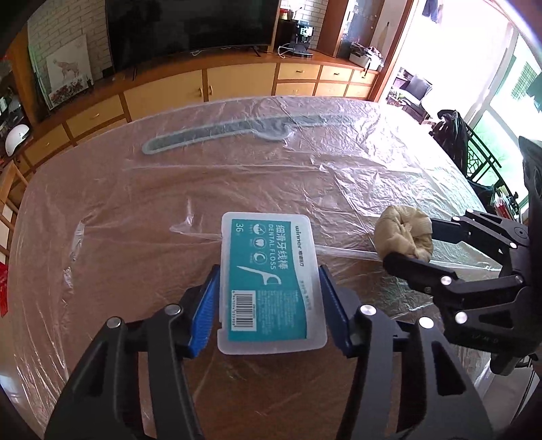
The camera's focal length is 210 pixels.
[request] Say the depth of the surface at (315, 362). Use mm.
[reply] roughly 107 millimetres
[request] Taking 200 millimetres as the threshold, is the surface at (231, 303) beyond it from the camera? (yes/no)
[reply] no
[request] How distant is the surface at (280, 389) from the surface at (315, 362), in mm?
[reply] roughly 28 millimetres
[request] Tell me the depth offset from the surface at (312, 342) to the surface at (300, 173). Use mm.
[reply] roughly 93 millimetres
[request] How far away from the viewer does the surface at (334, 136) sit, in mm?
[reply] roughly 226 millimetres
[request] Would you say the surface at (280, 389) is behind the surface at (352, 192), depth-wise, from the camera's view? (yes/no)
[reply] no
